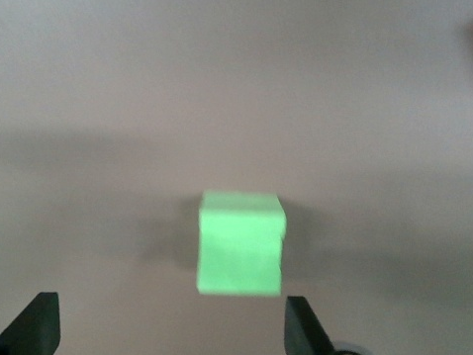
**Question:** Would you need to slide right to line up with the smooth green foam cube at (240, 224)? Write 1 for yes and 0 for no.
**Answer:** 1

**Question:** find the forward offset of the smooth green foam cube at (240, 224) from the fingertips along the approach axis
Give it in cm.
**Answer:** Approximately 10.4 cm.

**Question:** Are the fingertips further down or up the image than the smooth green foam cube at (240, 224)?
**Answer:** Down.

